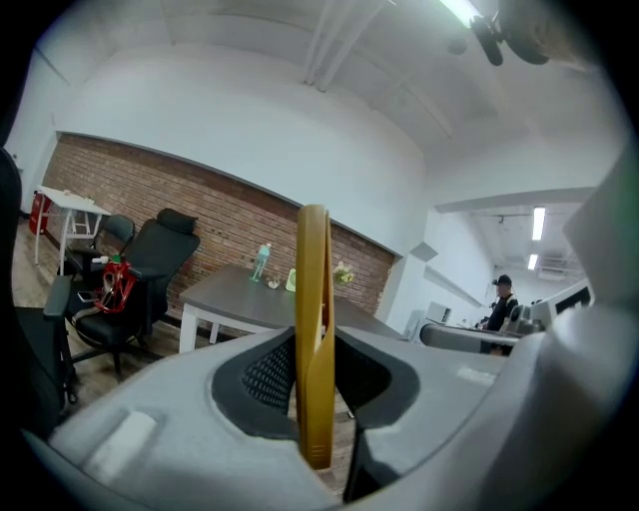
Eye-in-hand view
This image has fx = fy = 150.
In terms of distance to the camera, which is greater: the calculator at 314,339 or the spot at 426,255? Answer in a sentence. Comparing the spot at 426,255 and the calculator at 314,339, the more distant object is the spot at 426,255.
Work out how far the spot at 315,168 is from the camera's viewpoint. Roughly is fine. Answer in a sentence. Measured from the camera, the spot at 315,168 is 1.2 meters away.
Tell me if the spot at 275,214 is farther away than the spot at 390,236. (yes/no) no
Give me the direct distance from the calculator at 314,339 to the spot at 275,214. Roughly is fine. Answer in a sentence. A string stretched from the calculator at 314,339 to the spot at 275,214 would measure 1.3 meters.
